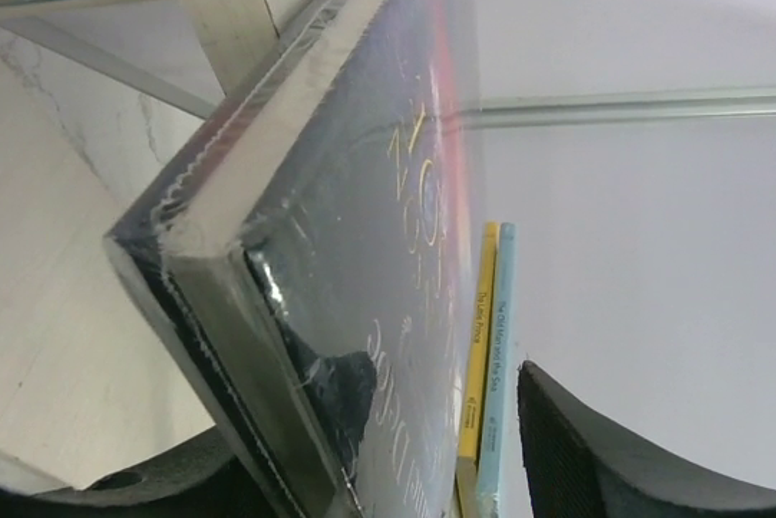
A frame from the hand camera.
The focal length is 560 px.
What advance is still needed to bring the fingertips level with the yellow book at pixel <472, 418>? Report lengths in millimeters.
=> Approx. 76 millimeters.
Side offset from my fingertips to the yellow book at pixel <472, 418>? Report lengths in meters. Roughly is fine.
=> Right: 0.03 meters.
